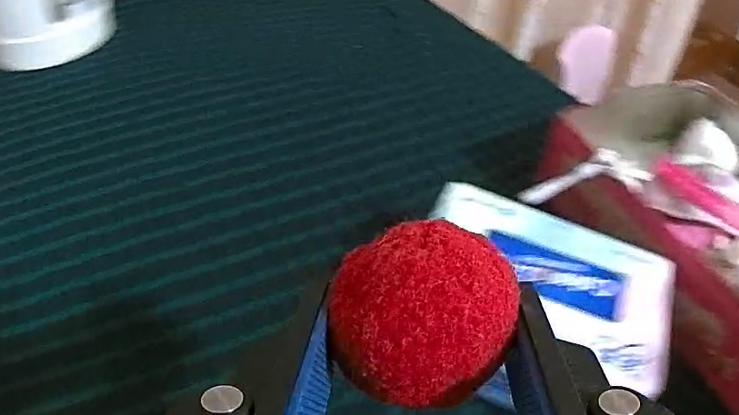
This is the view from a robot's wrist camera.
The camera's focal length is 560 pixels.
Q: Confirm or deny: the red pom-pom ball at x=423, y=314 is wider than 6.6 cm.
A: no
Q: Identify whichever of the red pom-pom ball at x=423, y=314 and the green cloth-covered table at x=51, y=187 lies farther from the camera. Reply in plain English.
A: It's the green cloth-covered table.
